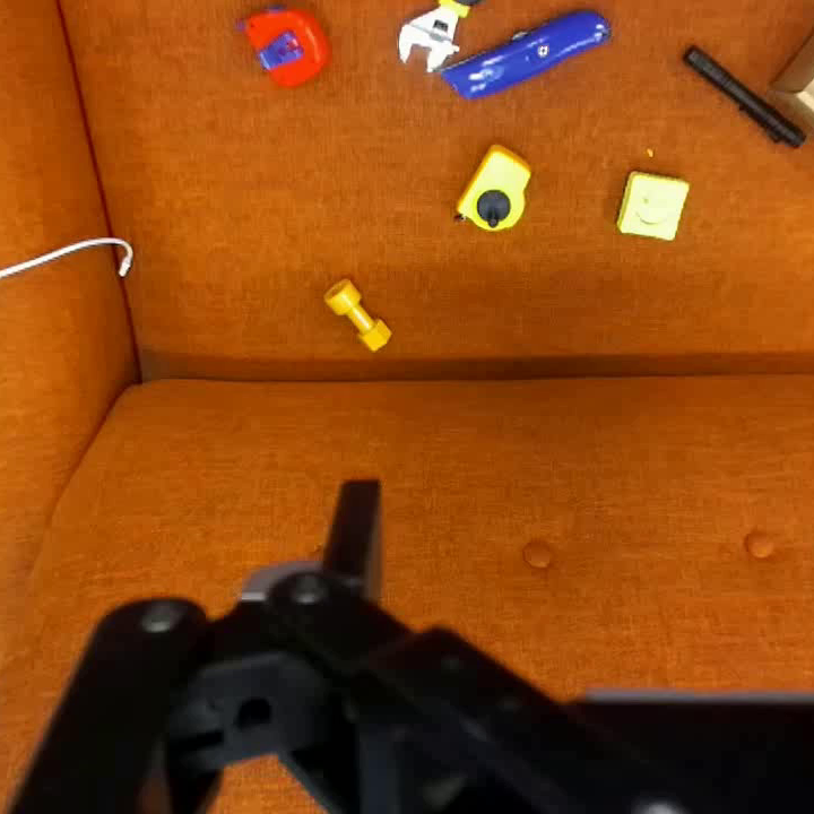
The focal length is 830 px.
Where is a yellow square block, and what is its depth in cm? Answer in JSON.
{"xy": [652, 206], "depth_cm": 72.9}
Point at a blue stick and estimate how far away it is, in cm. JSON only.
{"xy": [526, 54], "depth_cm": 67.0}
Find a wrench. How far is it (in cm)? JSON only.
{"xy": [429, 35], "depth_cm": 67.4}
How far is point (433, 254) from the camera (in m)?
0.761
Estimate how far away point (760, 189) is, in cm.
74.8
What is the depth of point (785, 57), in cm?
69.8
